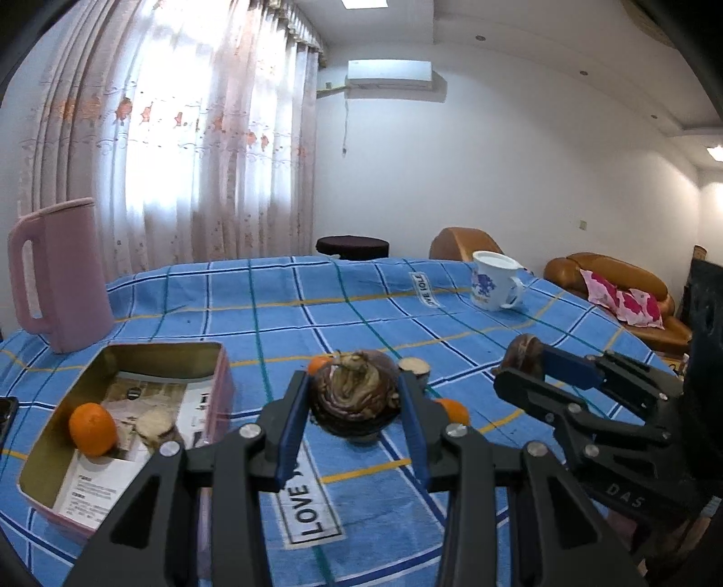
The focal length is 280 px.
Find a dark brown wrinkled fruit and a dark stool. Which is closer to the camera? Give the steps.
Dark brown wrinkled fruit: at (352, 394), depth ≈ 10.5 cm
Dark stool: at (350, 247), depth ≈ 209.6 cm
Depths: 10.5 < 209.6
Closer: dark brown wrinkled fruit
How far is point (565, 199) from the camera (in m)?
2.025
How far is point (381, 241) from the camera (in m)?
2.278
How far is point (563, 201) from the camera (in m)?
2.042
